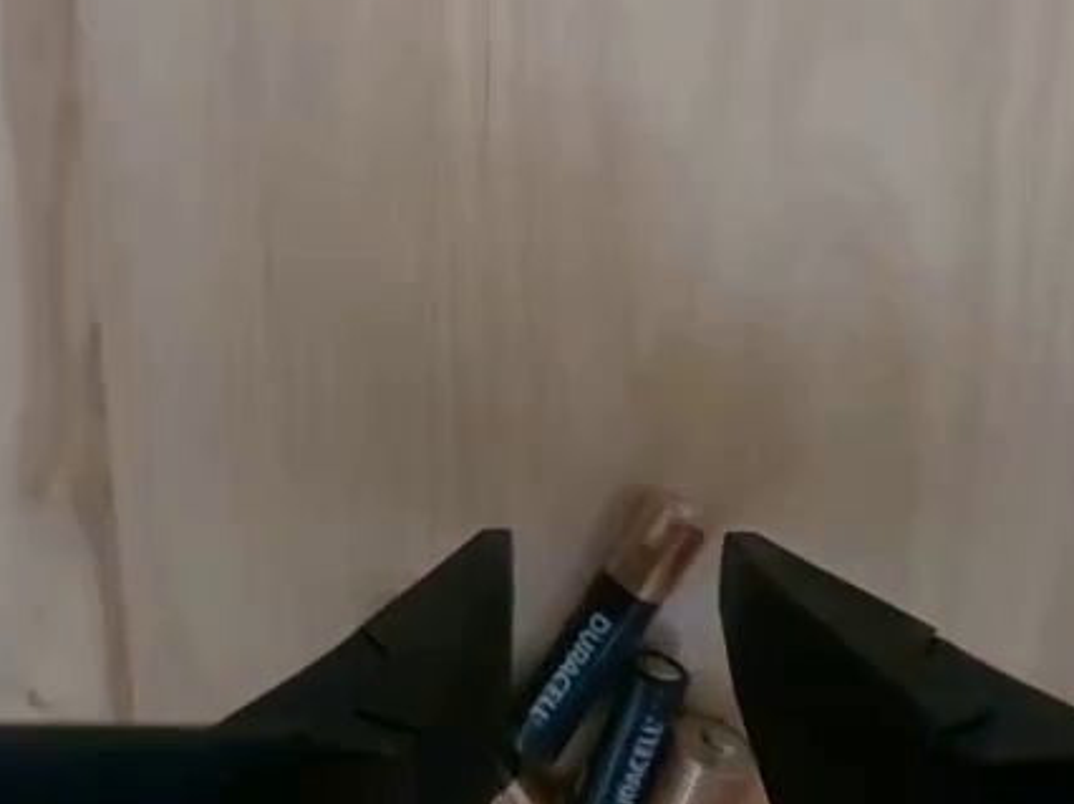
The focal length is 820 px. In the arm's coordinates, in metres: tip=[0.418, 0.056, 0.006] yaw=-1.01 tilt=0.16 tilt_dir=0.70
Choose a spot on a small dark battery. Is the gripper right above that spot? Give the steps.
Small dark battery: pixel (623, 767)
Where the gripper would land: (622, 538)
Gap right in the image: about 0.001 m
Gap up in the image: about -0.035 m
Image right, in the arm's axes = (cos(yaw), sin(yaw)) = (cos(-1.01), sin(-1.01)) = (0.532, -0.847)
Image up, in the arm's axes = (-sin(yaw), cos(yaw)) = (0.847, 0.532)
Move = gap right * image right + gap up * image up = 0.001 * (0.532, -0.847) + (-0.035) * (0.847, 0.532) = (-0.029, -0.019) m
New position = tip + move = (0.418, 0.056) + (-0.029, -0.019) = (0.389, 0.037) m
Distance to move = sqrt((-0.029)^2 + (-0.019)^2) = 0.035 m
Lined up (within 0.02 m)? 0.035 >= 0.02, so no
